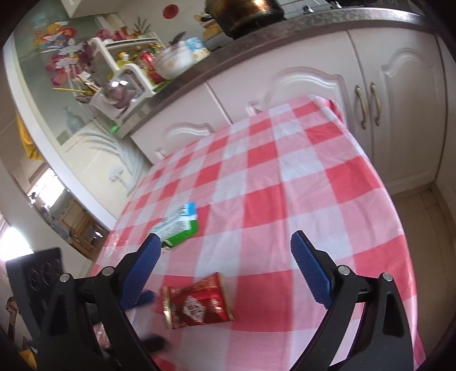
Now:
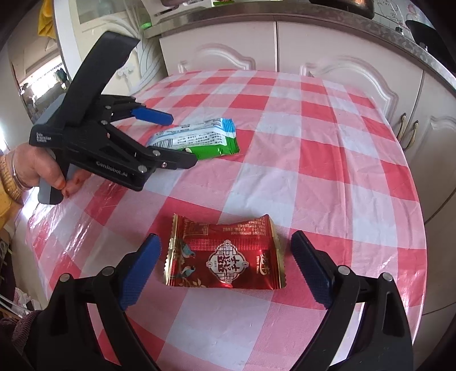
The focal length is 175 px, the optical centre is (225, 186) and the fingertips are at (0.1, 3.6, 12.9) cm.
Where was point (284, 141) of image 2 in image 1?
[231, 204]
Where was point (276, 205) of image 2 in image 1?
[227, 262]
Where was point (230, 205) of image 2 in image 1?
[198, 271]
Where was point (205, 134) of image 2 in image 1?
[176, 224]
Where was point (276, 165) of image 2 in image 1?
[226, 229]
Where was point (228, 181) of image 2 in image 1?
[195, 254]
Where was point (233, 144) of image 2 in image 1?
[195, 224]
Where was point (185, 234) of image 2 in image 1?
[171, 297]
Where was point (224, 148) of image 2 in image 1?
[188, 232]
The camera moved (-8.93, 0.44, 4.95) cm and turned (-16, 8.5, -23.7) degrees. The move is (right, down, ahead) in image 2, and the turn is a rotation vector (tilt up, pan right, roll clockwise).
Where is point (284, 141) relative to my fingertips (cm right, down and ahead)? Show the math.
In image 1: (231, 204)
Lens distortion: small
Corrected for the turn = (231, 204) rotated by (16, -8.5, 23.7) degrees = (208, 152)
Parallax in x = 208 - 284 = -76 px
Pixels from centre = 208 - 225 = -17 px
Depth = (focal length * move right - pixels from centre * move ahead) / parallax = (175 * (-8.93) - (-17) * 4.95) / (-76) = (-1562.75 - (-84.15)) / (-76) = -1478.6 / (-76) = 19.5 cm
Right of the camera: about 7.0 cm
Down from the camera: about -5.3 cm
From the fingertips = (right, down, depth) - fingertips = (7.0, -5.3, 19.5) - (0.1, 3.6, 12.9) = (6.9, -8.9, 6.6) cm
Would the fingertips close on that exact spot? no
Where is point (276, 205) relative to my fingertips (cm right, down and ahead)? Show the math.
In image 1: (227, 262)
Lens distortion: small
Corrected for the turn = (227, 262) rotated by (16, -8.5, 23.7) degrees = (183, 201)
Parallax in x = 183 - 276 = -93 px
Pixels from centre = 183 - 225 = -42 px
Depth = (focal length * move right - pixels from centre * move ahead) / parallax = (175 * (-8.93) - (-42) * 4.95) / (-93) = (-1562.75 - (-207.9)) / (-93) = -1354.85 / (-93) = 14.6 cm
Right of the camera = (x - centre x) * depth / focal length = (276 - 225) * 14.6 / 175 = 4.3 cm
Down from the camera = (y - centre y) * depth / focal length = (205 - 186) * 14.6 / 175 = 1.6 cm
From the fingertips = (right, down, depth) - fingertips = (4.3, 1.6, 14.6) - (0.1, 3.6, 12.9) = (4.2, -2.0, 1.7) cm
Would the fingertips close on that exact spot? no
